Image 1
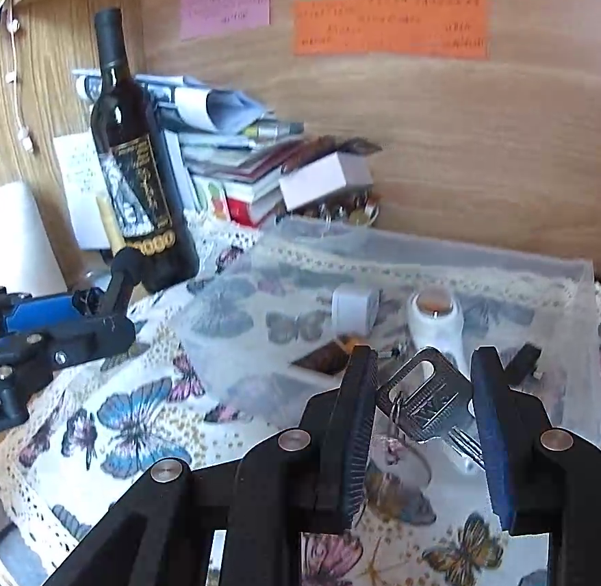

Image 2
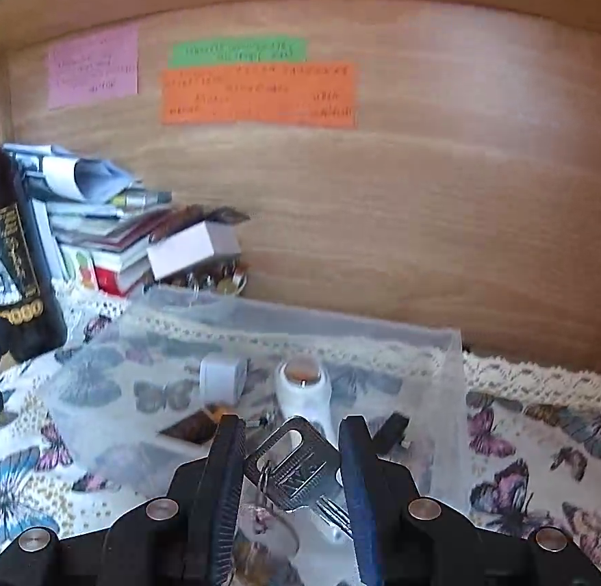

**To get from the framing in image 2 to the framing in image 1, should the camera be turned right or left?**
left

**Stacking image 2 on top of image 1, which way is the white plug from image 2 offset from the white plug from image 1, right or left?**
left

